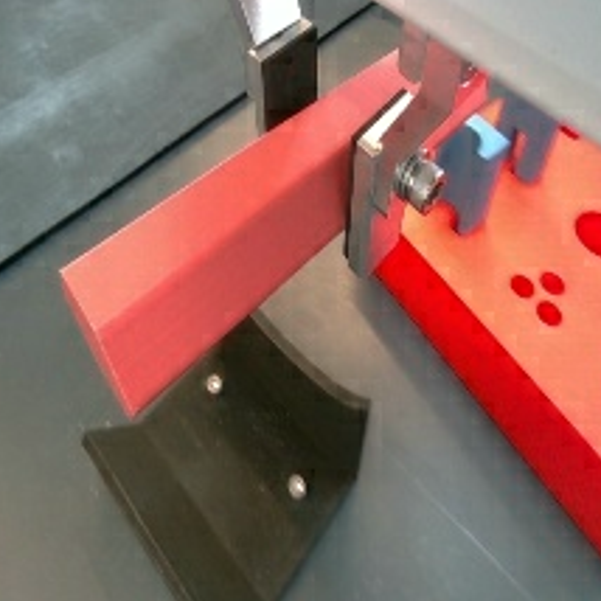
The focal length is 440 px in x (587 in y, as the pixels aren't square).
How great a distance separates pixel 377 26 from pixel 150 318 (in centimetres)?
51.6

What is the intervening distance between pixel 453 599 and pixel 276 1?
23.8 centimetres

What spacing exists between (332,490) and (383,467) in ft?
0.12

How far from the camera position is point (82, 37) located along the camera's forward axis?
385 millimetres

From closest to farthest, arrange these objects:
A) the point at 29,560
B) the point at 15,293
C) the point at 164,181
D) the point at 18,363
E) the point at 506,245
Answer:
the point at 29,560, the point at 506,245, the point at 18,363, the point at 15,293, the point at 164,181

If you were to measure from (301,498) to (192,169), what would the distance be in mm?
256

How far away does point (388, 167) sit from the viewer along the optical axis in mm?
127

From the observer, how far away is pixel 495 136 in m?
0.27

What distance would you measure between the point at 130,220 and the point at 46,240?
69 millimetres

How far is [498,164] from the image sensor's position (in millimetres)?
270

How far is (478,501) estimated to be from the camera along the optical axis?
0.862 ft

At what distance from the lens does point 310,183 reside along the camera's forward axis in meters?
0.13

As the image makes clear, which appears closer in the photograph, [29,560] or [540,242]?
[29,560]

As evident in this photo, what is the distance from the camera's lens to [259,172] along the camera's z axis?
0.429 ft

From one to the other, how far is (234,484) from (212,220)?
17.4 cm

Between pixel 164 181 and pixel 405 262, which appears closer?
pixel 405 262

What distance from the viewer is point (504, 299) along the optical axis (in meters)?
0.27

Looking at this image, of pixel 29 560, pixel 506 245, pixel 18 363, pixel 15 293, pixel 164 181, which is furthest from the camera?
pixel 164 181

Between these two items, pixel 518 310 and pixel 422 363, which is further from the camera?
pixel 422 363

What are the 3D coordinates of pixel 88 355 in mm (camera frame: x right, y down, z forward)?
(-152, 29, 316)

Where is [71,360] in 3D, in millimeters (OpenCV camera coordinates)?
(-163, 32, 314)

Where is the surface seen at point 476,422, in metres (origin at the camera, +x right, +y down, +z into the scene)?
(0.115, 0.060, 0.287)

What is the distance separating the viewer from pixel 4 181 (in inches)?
13.83
